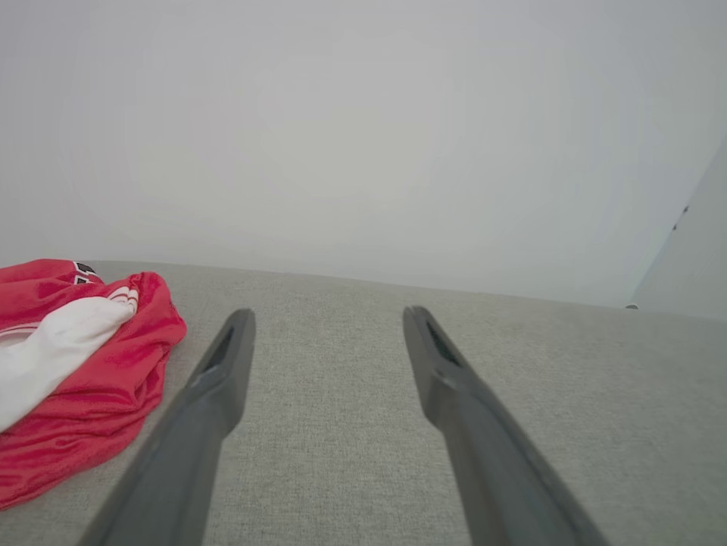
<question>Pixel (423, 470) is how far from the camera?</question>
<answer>Around 24.2 cm</answer>
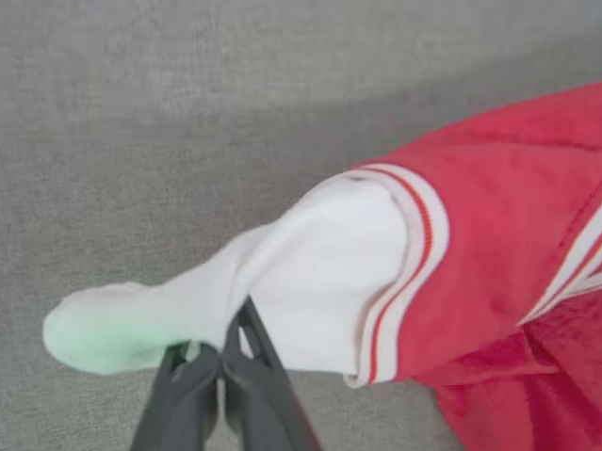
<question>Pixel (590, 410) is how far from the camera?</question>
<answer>Around 27.4 cm</answer>
